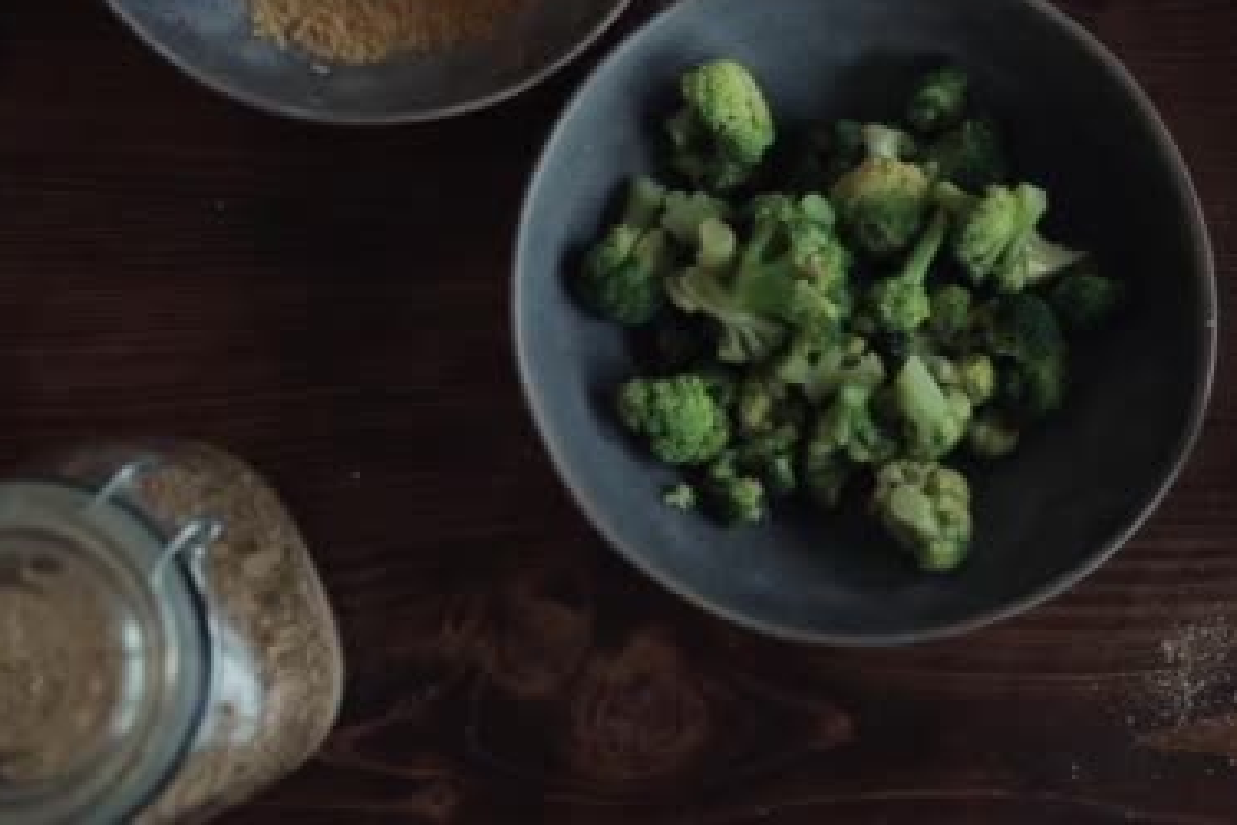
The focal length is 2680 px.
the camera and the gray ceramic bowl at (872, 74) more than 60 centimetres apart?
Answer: Yes.
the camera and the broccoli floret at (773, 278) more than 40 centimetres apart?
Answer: Yes.
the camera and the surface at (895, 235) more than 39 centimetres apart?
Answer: Yes.
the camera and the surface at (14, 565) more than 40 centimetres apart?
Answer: Yes.
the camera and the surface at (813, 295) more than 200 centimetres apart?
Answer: No.
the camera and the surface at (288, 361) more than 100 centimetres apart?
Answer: No.
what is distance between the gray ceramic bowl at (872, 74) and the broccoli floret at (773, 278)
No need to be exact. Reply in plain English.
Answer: roughly 8 centimetres
